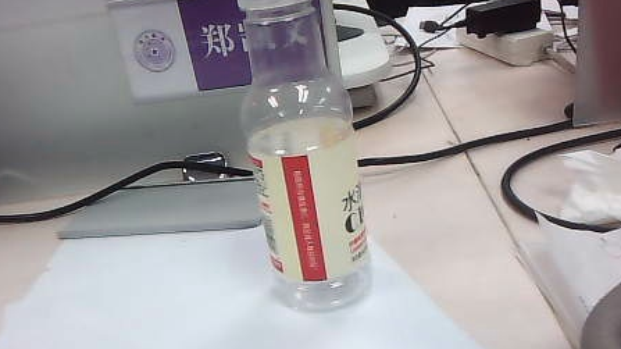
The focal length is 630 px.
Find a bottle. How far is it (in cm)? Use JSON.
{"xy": [300, 146], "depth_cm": 34.5}
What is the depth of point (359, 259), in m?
0.389
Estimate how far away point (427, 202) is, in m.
0.503
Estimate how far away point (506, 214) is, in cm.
46.6
